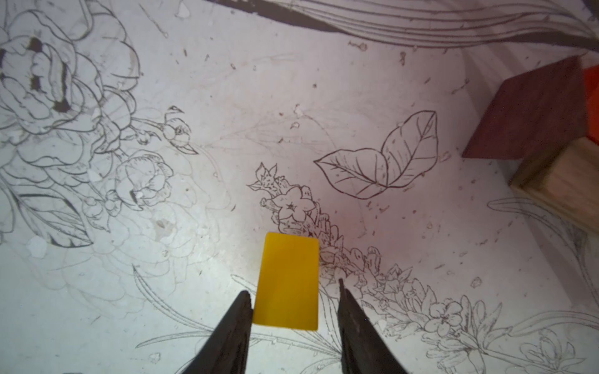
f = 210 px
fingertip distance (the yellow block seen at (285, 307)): 0.6cm
